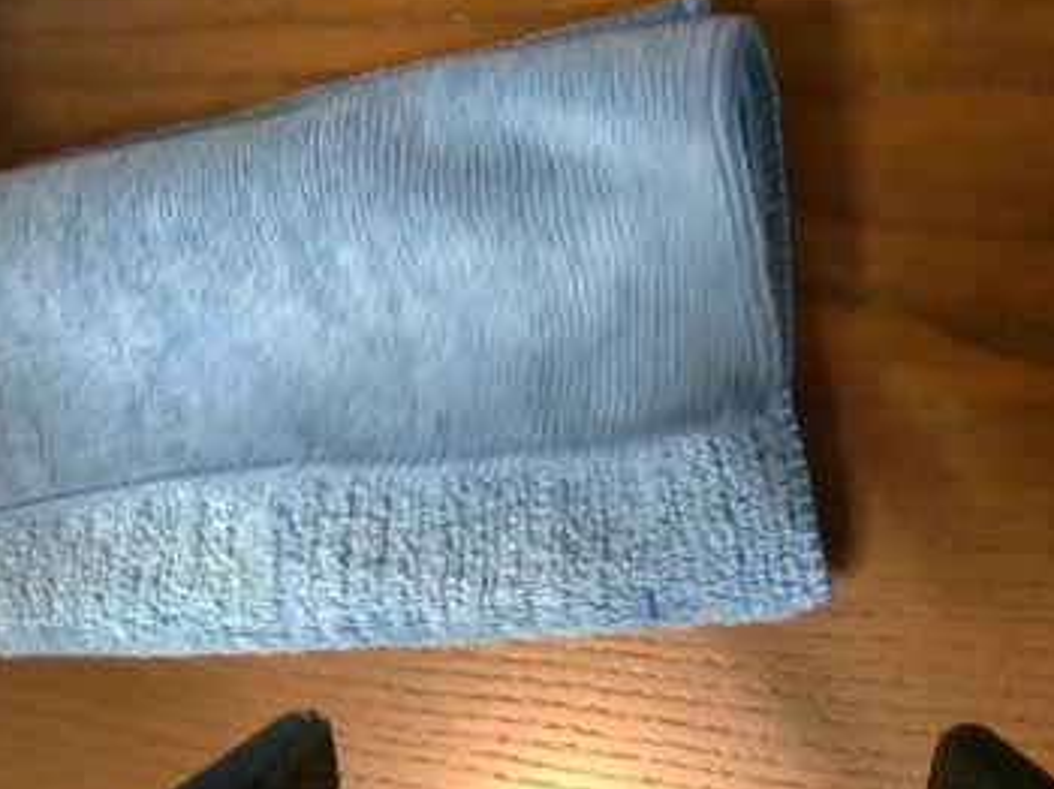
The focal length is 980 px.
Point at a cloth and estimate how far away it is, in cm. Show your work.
Location: (299, 374)
Edges: (199, 125), (254, 649)
Span in pixels = √((254 − 199)² + (649 − 125)²) = 527 px
Real span ≈ 10.1 cm
Distance from the camera = focal length × real span / span in pixels = 980 × 10.1 / 527 = 18.8 cm
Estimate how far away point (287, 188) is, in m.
0.175
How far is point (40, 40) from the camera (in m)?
0.229
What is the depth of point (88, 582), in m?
0.198
